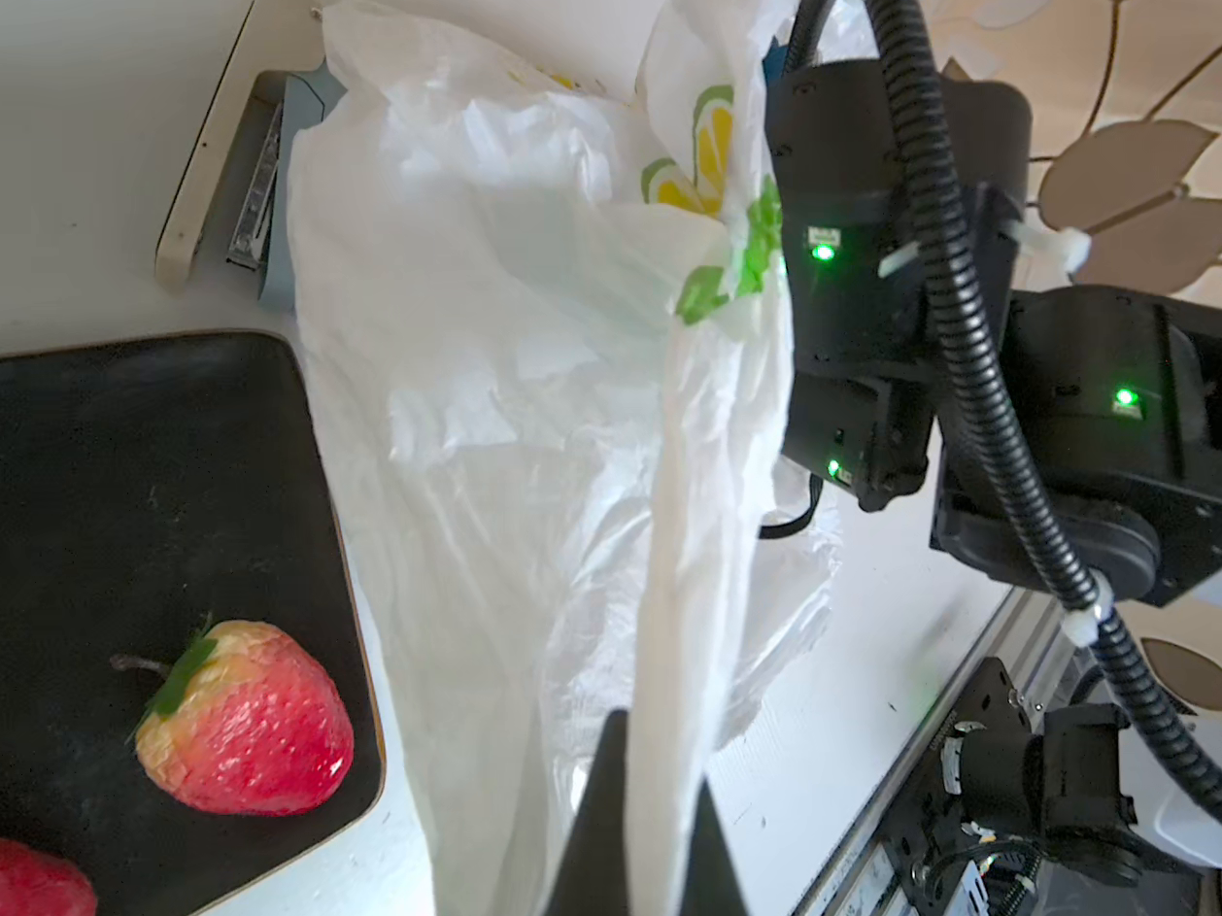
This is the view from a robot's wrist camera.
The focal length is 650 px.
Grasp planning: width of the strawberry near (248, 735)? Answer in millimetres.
72 mm
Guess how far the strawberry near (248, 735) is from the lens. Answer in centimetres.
22.5 cm
